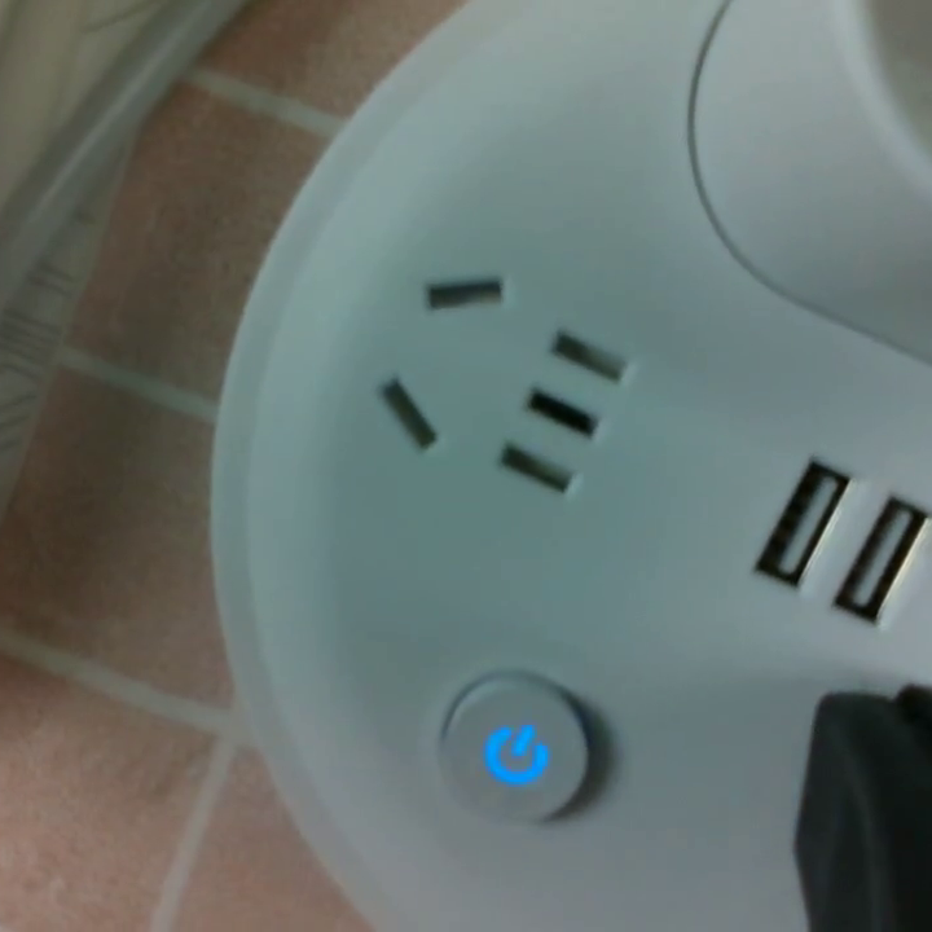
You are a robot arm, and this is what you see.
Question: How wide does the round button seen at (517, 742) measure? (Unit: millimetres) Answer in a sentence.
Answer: From the image, the width of the round button seen at (517, 742) is estimated at 15 millimetres.

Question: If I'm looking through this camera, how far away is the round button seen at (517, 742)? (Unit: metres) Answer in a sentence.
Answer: The depth of the round button seen at (517, 742) is 0.122 metres.

